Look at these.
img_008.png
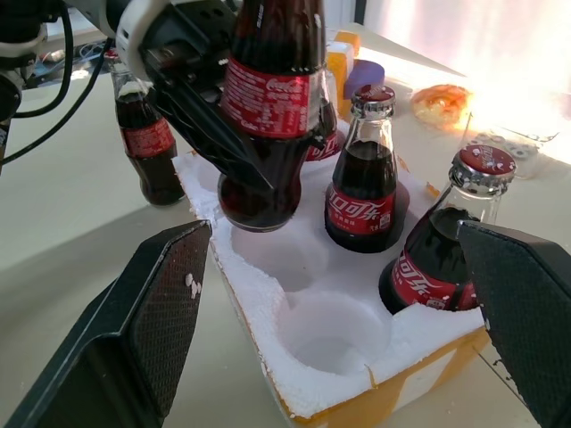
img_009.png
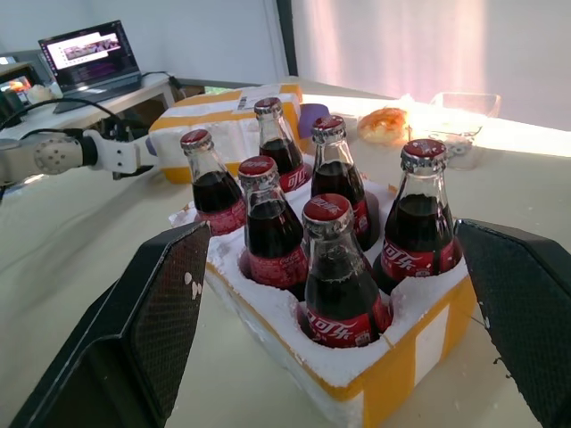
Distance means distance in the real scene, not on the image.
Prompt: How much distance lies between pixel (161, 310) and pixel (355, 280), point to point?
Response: 0.159 meters

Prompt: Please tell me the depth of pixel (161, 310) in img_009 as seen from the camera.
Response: 0.068 meters

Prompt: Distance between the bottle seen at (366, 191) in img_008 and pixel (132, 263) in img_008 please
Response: 0.205 meters

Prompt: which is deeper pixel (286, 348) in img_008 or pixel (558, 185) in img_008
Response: pixel (558, 185) in img_008

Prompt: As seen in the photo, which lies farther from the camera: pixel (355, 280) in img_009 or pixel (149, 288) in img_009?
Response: pixel (355, 280) in img_009

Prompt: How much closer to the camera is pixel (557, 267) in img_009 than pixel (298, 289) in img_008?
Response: 0.194 meters

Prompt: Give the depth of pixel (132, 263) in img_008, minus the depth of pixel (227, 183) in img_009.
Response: -0.268 meters

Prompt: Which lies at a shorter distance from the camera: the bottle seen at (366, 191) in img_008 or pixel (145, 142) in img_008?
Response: the bottle seen at (366, 191) in img_008

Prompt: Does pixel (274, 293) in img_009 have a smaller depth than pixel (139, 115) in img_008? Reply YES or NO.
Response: YES

